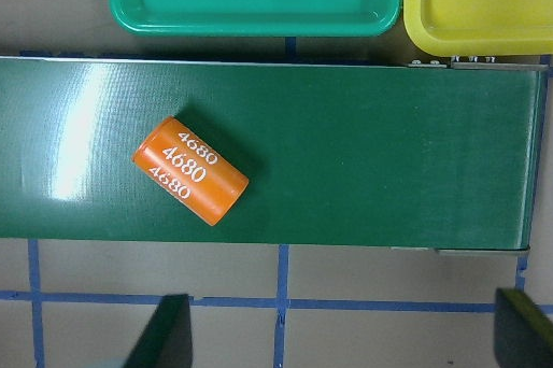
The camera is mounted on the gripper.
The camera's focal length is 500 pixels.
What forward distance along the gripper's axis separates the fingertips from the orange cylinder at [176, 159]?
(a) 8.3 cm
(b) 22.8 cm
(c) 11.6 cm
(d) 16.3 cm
(b)
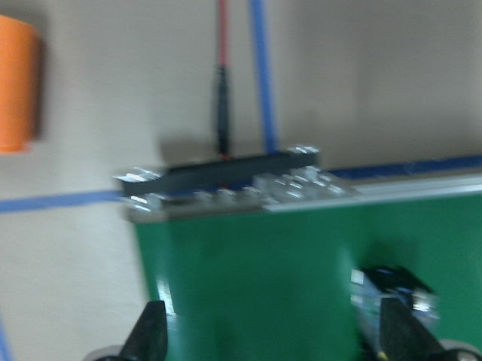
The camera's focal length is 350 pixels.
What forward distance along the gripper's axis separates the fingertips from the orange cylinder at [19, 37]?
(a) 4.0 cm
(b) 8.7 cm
(b)
